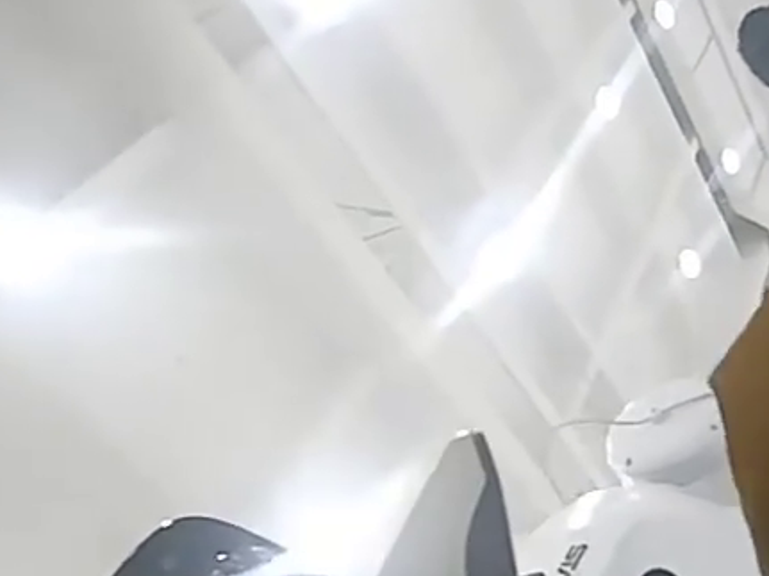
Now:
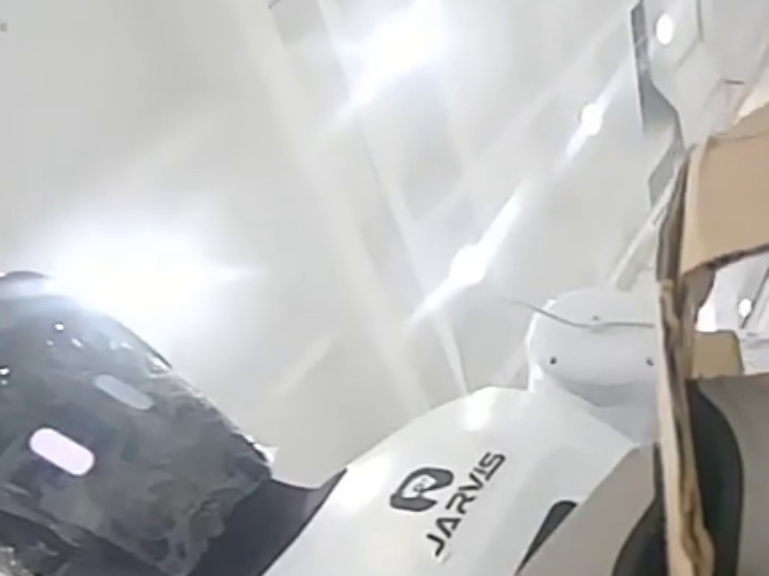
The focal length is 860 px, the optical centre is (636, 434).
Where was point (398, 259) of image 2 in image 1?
[557, 449]
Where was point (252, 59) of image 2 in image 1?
[381, 314]
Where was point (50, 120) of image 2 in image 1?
[233, 419]
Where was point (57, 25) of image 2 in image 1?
[221, 341]
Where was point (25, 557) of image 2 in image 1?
out of view
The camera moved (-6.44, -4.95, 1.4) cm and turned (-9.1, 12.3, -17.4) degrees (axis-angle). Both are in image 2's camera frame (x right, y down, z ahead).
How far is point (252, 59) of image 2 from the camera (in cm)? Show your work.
In image 1: (381, 314)
Lens distortion: too large to triangulate
Depth by eye ≈ 366.8 cm
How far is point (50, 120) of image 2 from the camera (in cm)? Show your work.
In image 1: (233, 419)
Lens distortion: too large to triangulate
Depth by eye ≈ 314.0 cm
